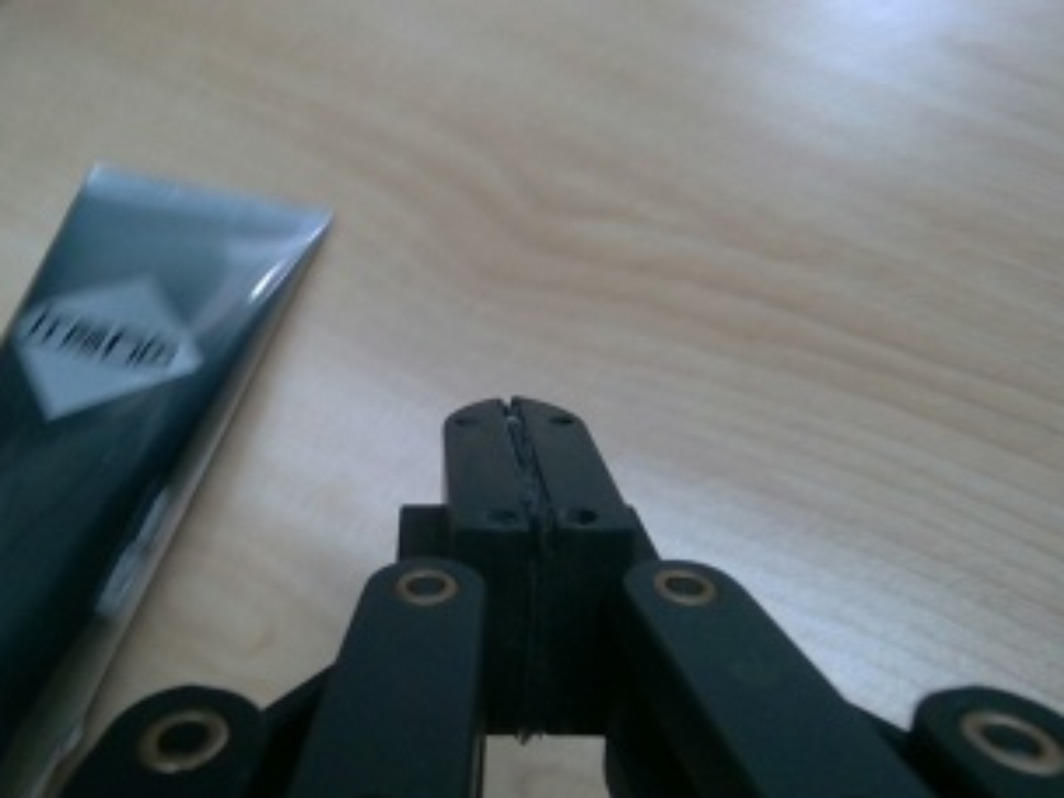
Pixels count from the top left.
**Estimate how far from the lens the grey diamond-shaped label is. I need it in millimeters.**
155

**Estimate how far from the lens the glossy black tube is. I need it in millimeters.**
131

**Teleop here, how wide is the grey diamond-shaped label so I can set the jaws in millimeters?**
30

